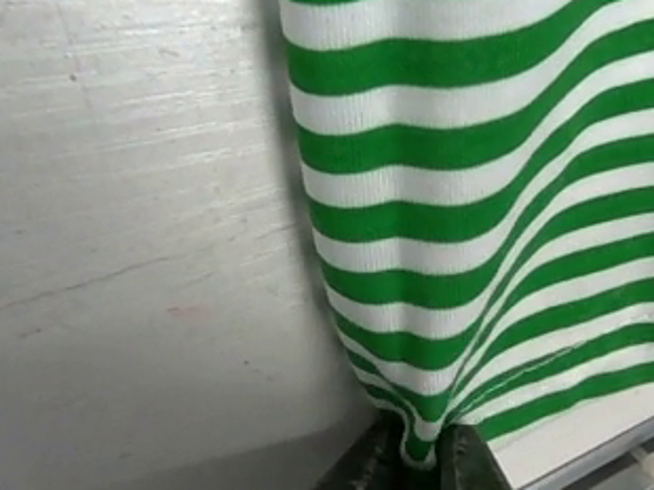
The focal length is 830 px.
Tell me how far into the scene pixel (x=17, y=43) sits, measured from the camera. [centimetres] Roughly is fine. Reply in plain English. 8 centimetres or so.
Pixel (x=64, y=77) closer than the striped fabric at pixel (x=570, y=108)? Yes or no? yes
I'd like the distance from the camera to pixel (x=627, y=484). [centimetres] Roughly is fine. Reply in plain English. Estimated at 24 centimetres.
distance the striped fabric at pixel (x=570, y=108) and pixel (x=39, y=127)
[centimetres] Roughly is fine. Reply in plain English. It's about 7 centimetres.
